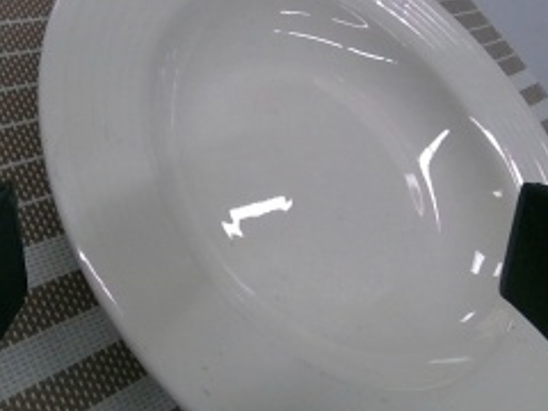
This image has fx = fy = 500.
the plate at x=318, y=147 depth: 20.2 centimeters.
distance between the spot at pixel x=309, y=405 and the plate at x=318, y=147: 10.6 centimeters.
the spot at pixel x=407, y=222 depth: 21.1 centimeters.
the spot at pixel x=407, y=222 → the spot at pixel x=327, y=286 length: 5.5 centimeters.
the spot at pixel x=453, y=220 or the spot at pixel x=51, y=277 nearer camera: The spot at pixel x=51, y=277.
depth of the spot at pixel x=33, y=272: 12.7 centimeters.
